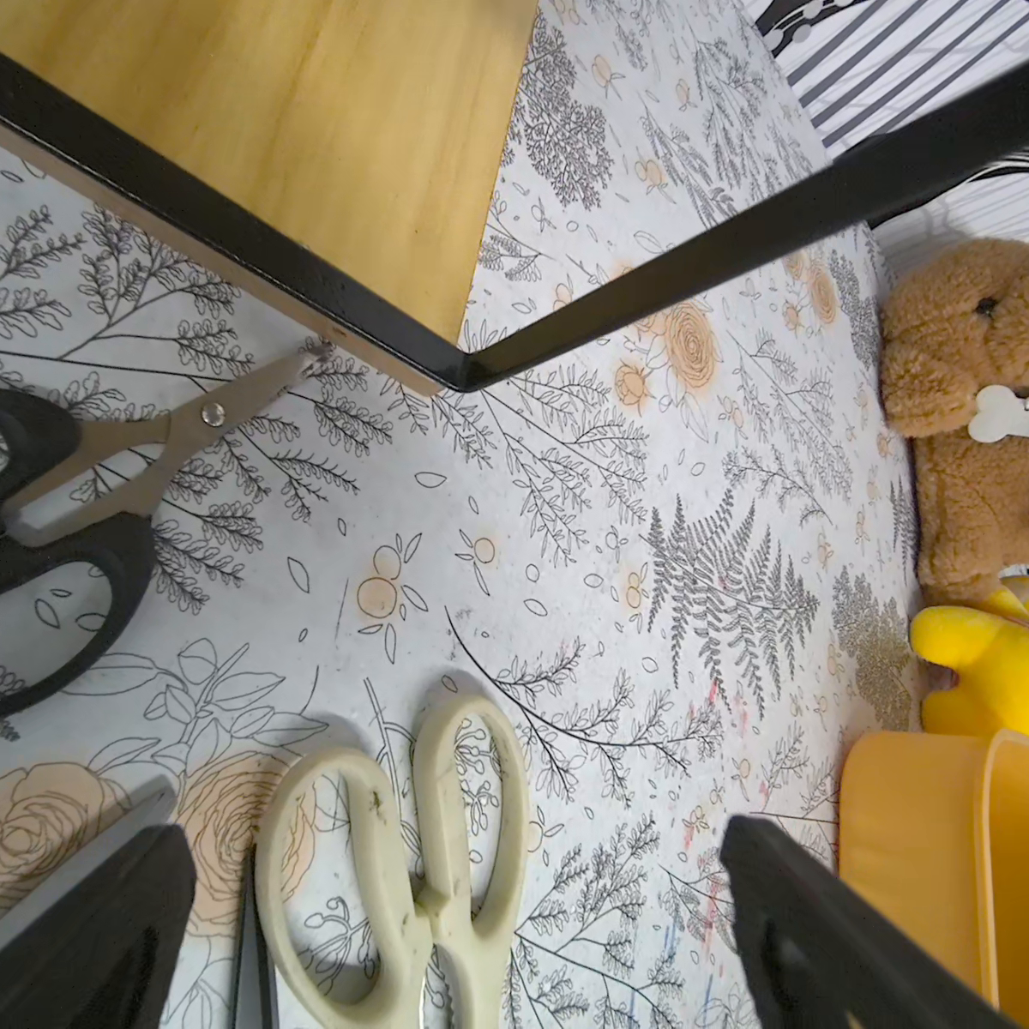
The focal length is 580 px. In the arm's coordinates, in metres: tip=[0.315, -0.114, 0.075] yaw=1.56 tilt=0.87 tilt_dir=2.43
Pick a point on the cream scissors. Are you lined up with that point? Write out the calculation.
Cream scissors: pixel (427, 923)
Spot straight below the gripper: (303, 772)
Error right in the picture: about 0.037 m
Error up in the picture: about -0.043 m
Picture right, in the arm's axes = (cos(yaw), sin(yaw)) = (cos(1.56), sin(1.56)) = (0.011, 1.000)
Picture up, in the arm's axes = (-sin(yaw), cos(yaw)) = (-1.000, 0.011)
Move = error right * picture right + error up * picture up = 0.037 * (0.011, 1.000) + (-0.043) * (-1.000, 0.011) = (0.043, 0.037) m
Goal = tip + move = (0.315, -0.114) + (0.043, 0.037) = (0.358, -0.077) m
Length of the move = sqrt(0.043^2 + 0.037^2) = 0.057 m
Lined up (within 0.02 m)? 0.057 >= 0.02, so no
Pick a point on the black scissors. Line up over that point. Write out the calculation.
Black scissors: pixel (55, 448)
Spot straight below the gripper: (303, 772)
Error right in the picture: about -0.055 m
Error up in the picture: about 0.067 m
Picture right, in the arm's axes = (cos(yaw), sin(yaw)) = (cos(1.56), sin(1.56)) = (0.011, 1.000)
Picture up, in the arm's axes = (-sin(yaw), cos(yaw)) = (-1.000, 0.011)
Move = error right * picture right + error up * picture up = -0.055 * (0.011, 1.000) + 0.067 * (-1.000, 0.011) = (-0.068, -0.054) m
Goal = tip + move = (0.315, -0.114) + (-0.068, -0.054) = (0.247, -0.168) m
Length of the move = sqrt((-0.068)^2 + (-0.054)^2) = 0.087 m
Already lined up (within 0.02 m)? 0.087 >= 0.02, so no
